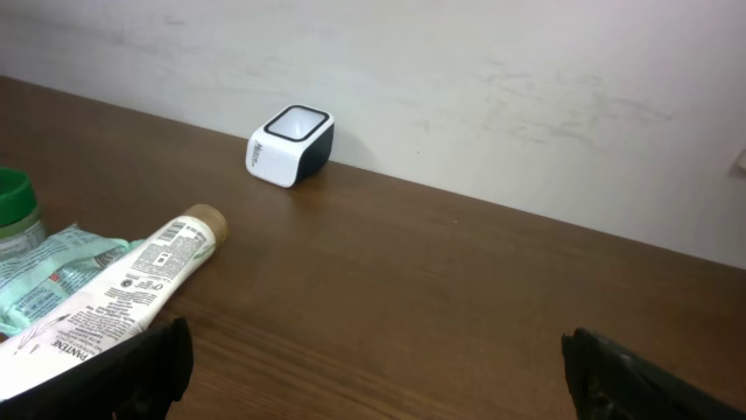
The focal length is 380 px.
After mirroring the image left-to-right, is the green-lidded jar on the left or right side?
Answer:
right
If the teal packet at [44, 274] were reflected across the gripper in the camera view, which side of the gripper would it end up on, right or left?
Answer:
right
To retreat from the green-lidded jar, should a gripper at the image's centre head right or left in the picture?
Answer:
right
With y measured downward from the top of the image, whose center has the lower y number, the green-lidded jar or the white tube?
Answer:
the green-lidded jar
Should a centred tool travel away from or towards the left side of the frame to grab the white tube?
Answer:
towards
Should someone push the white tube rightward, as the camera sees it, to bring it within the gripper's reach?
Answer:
yes
